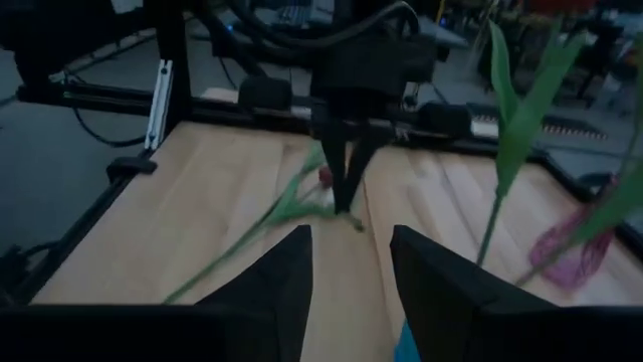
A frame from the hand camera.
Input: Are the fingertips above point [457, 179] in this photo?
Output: No.
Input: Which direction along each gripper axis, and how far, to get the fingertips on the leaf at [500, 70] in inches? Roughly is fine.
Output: The fingertips need to go 4 inches right, 2 inches up and 5 inches forward.
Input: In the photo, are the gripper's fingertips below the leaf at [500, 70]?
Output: Yes.
